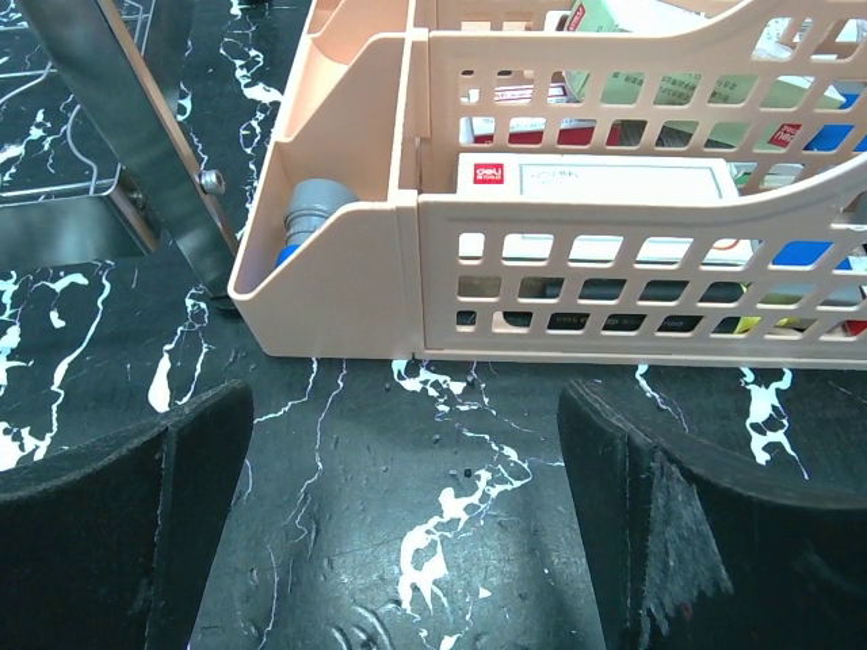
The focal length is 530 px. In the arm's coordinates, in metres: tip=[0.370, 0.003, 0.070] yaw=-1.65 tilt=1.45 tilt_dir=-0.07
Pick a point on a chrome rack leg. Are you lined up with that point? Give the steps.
Chrome rack leg: pixel (149, 149)
Going straight down, the gripper lands at: (415, 460)
Error right in the image ≈ -0.079 m
Error up in the image ≈ 0.071 m
Image right, in the arm's axes = (cos(yaw), sin(yaw)) = (cos(-1.65), sin(-1.65)) = (-0.079, -0.997)
Image up, in the arm's axes = (-sin(yaw), cos(yaw)) = (0.997, -0.079)
Move = error right * image right + error up * image up = -0.079 * (-0.079, -0.997) + 0.071 * (0.997, -0.079) = (0.077, 0.073) m
New position = tip + move = (0.370, 0.003) + (0.077, 0.073) = (0.447, 0.076) m
Length of the move = sqrt(0.077^2 + 0.073^2) = 0.106 m
Lined up (within 0.02 m)? 0.106 >= 0.02, so no
